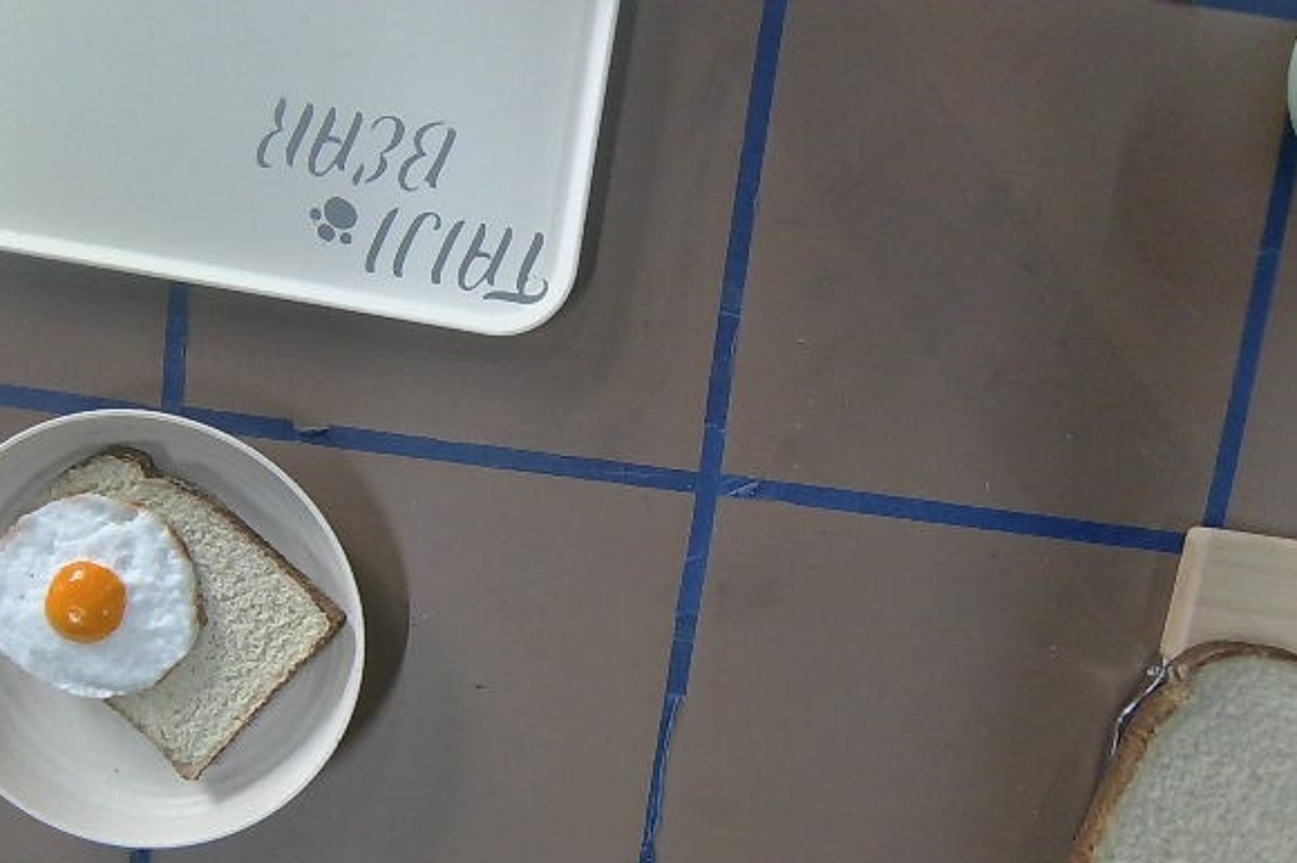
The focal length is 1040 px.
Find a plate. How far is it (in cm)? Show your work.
Pixel: (61, 754)
Edge pixels: (137, 412), (137, 846)
Size in pixels = 846 - 412 = 434 px
Real size ≈ 19.8 cm
Depth = focal length * real size / size in pixels = 1040 * 19.8 / 434 = 47.4 cm
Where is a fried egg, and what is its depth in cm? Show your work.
Pixel: (90, 582)
Edge pixels: (17, 521), (167, 671)
Size in pixels = sqrt((167 - 17)^2 + (671 - 521)^2) = 212 px
Real size ≈ 9.2 cm
Depth = focal length * real size / size in pixels = 1040 * 9.2 / 212 = 45.1 cm
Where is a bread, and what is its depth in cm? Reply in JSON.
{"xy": [1204, 832], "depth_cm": 48.2}
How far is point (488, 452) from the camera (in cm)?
47.2
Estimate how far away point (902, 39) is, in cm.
44.7
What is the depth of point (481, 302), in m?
0.46
